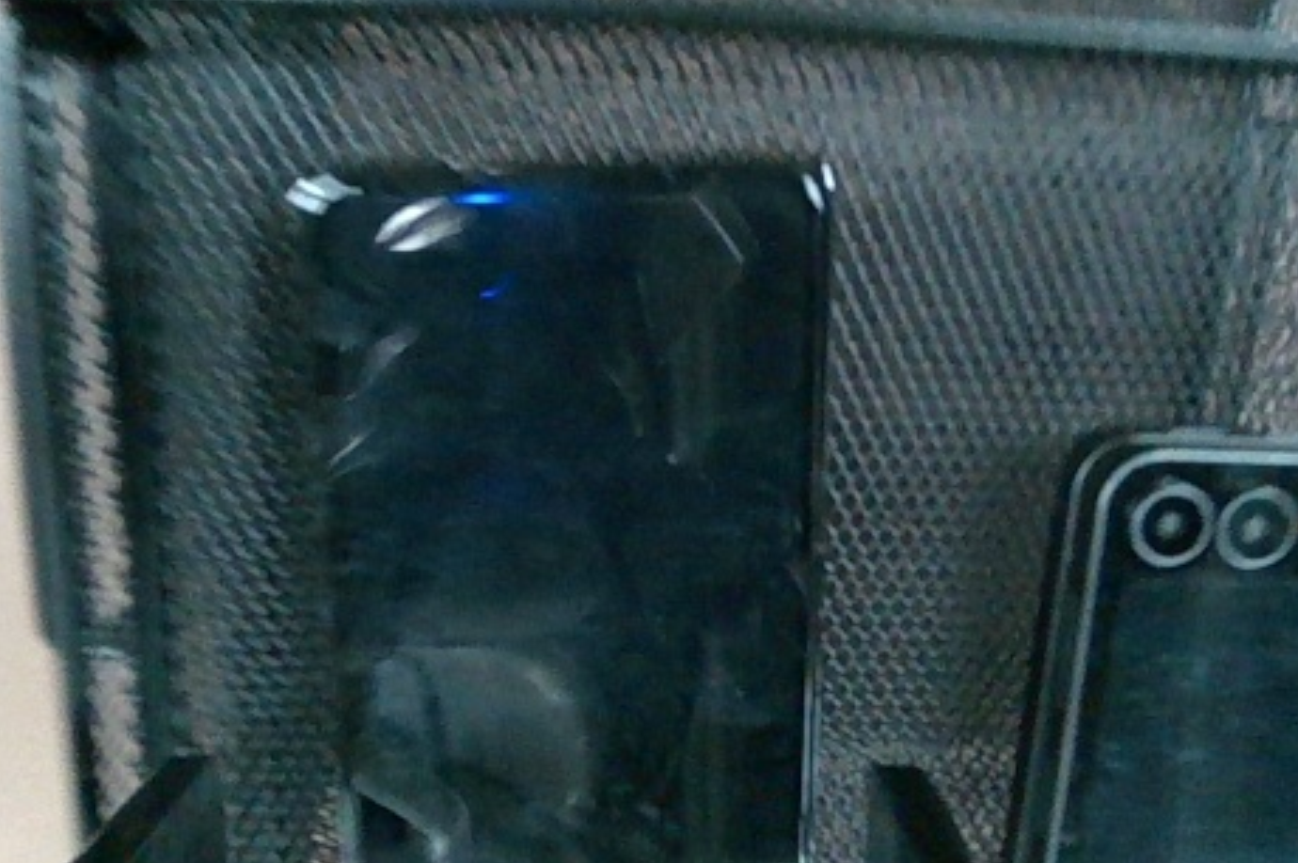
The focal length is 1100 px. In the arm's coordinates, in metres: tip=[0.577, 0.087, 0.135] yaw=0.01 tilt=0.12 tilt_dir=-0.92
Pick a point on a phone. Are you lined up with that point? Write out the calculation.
Phone: pixel (1276, 658)
Spot straight below the gripper: (555, 785)
Error right in the image ~ 0.110 m
Error up in the image ~ 0.017 m
Image right, in the arm's axes = (cos(yaw), sin(yaw)) = (cos(0.01), sin(0.01)) = (1.000, 0.010)
Image up, in the arm's axes = (-sin(yaw), cos(yaw)) = (-0.010, 1.000)
Move = error right * image right + error up * image up = 0.110 * (1.000, 0.010) + 0.017 * (-0.010, 1.000) = (0.110, 0.018) m
Target = tip + move = (0.577, 0.087) + (0.110, 0.018) = (0.687, 0.105) m
Distance to move = sqrt(0.110**2 + 0.018**2) = 0.111 m
Lined up (within 0.02 m)? 0.111 >= 0.02, so no
